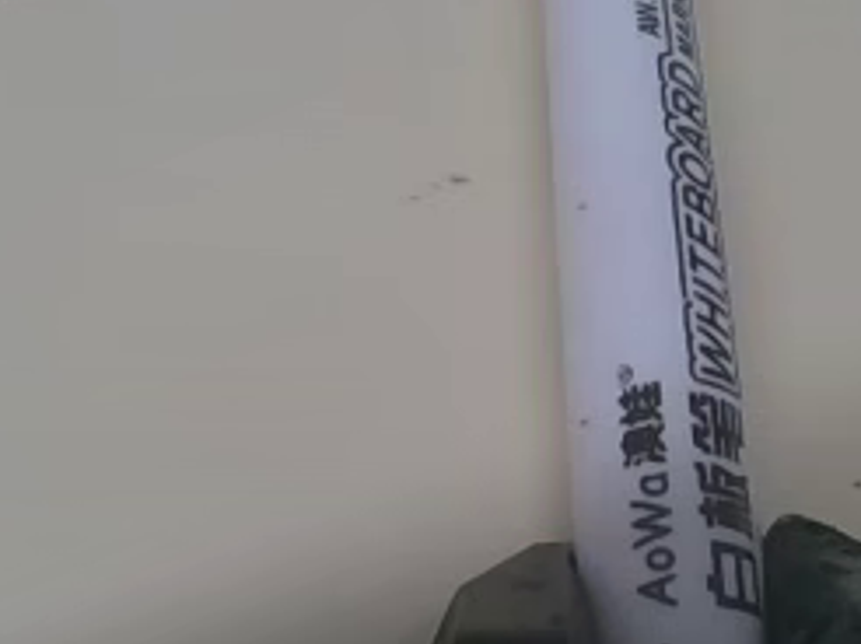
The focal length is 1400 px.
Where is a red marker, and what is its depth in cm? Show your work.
Position in the image: (656, 390)
Endpoints: (580, 558), (758, 545)
Size in pixels = sqrt((758 - 580)^2 + (558 - 545)^2) = 178 px
Real size ≈ 1.2 cm
Distance from the camera = focal length * real size / size in pixels = 1400 * 1.2 / 178 = 9.4 cm
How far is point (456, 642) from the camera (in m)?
0.079
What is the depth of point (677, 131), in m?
0.114
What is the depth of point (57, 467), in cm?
11.2
